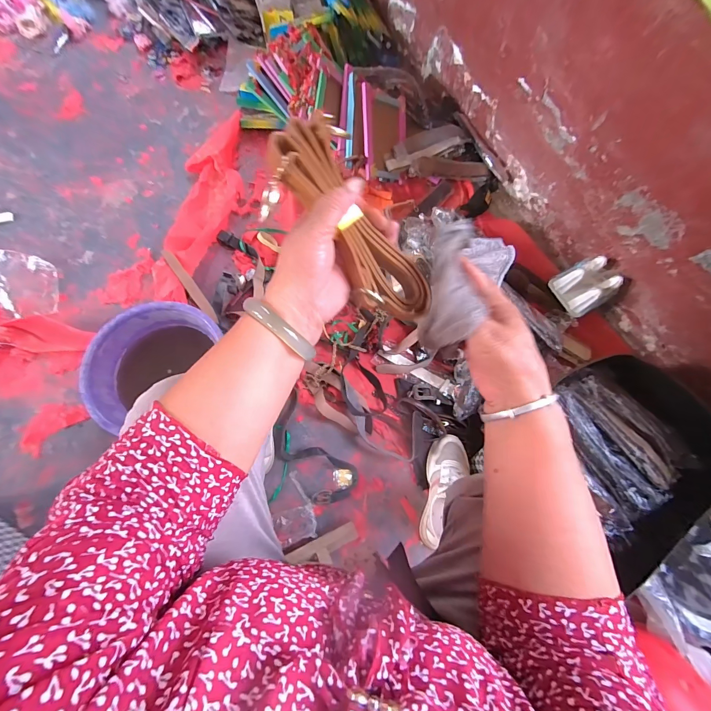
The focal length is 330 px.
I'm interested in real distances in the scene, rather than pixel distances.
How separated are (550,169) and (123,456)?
1.10m

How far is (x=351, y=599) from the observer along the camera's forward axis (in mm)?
263

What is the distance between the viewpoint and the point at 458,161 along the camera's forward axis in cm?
104.8

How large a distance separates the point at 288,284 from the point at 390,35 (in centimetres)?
136.6

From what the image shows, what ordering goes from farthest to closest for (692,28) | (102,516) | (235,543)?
(692,28)
(235,543)
(102,516)

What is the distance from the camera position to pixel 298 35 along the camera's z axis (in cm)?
92.1

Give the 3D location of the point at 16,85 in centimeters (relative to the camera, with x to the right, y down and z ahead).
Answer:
(-103.8, -82.9, 101.7)

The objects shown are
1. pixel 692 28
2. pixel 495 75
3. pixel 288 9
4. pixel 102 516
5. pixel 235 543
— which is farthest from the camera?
pixel 288 9

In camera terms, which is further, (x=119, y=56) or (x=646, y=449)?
(x=119, y=56)

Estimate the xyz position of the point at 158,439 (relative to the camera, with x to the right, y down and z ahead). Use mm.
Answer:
(-147, 63, 247)

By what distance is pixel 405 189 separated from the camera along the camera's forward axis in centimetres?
101.6

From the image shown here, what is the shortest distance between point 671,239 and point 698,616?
2.440 feet

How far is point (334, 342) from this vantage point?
0.81m

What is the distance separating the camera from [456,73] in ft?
3.25

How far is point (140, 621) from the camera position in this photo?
0.602ft

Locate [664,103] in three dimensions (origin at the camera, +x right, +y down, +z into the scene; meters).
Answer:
(0.588, -0.480, 0.631)

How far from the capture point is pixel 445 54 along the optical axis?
3.268 feet

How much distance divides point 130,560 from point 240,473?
0.09 metres

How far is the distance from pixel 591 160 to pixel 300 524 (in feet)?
3.53

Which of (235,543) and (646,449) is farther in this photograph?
(646,449)

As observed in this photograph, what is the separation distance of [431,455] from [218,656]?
0.66 m

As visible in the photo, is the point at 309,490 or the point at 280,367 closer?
the point at 280,367

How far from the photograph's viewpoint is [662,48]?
1.958 ft
